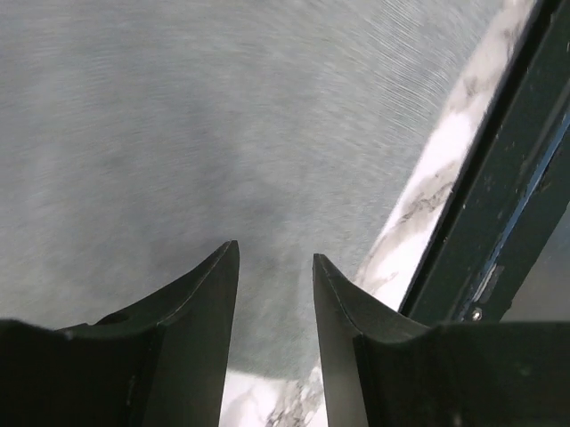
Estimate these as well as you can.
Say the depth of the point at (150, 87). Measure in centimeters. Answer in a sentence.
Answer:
The distance between the lens and the point at (150, 87) is 12.0 cm.
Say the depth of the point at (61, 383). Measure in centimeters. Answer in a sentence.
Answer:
The distance between the lens and the point at (61, 383) is 4.1 cm.
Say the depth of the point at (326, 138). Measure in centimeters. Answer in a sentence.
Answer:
The distance between the lens and the point at (326, 138) is 16.2 cm.
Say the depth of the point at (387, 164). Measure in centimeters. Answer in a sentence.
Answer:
The distance between the lens and the point at (387, 164) is 18.5 cm.
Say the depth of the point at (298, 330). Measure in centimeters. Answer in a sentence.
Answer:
The distance between the lens and the point at (298, 330) is 21.2 cm.
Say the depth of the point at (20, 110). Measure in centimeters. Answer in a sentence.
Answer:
The distance between the lens and the point at (20, 110) is 10.8 cm.
